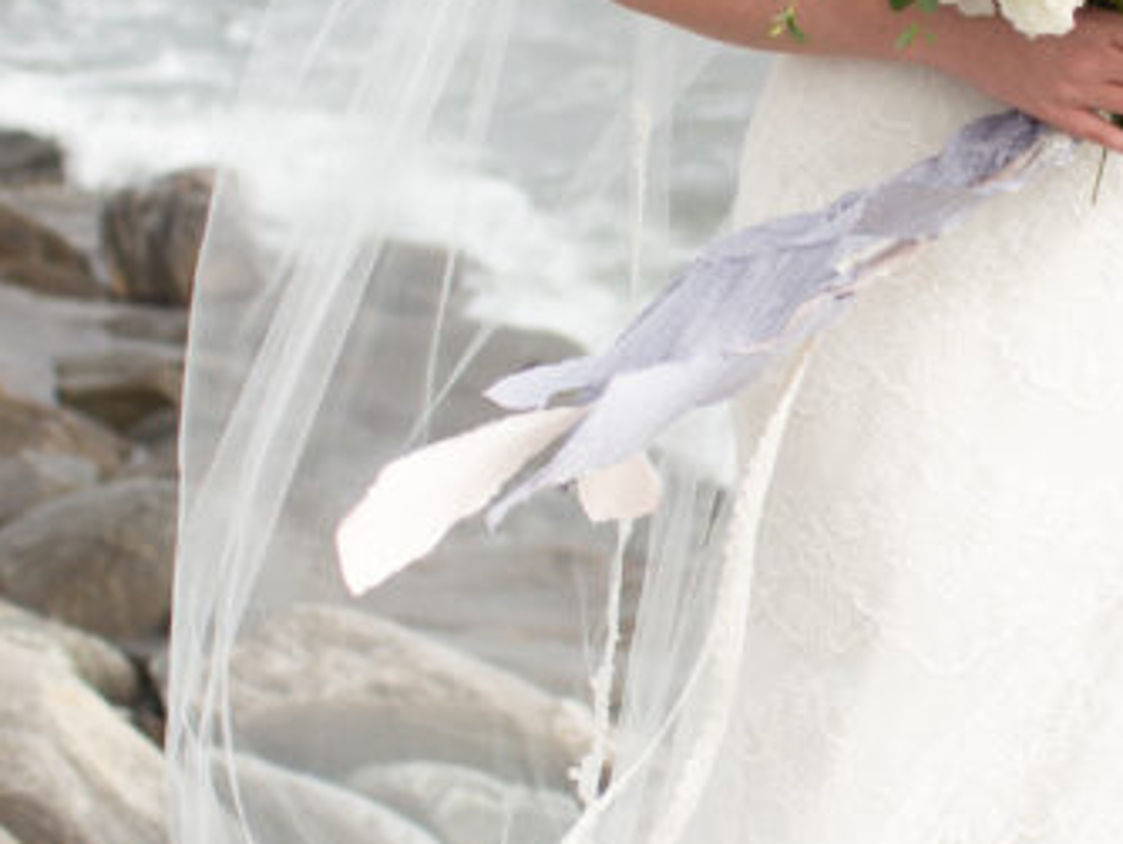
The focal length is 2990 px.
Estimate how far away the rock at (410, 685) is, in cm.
316.6
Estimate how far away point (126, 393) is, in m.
8.922
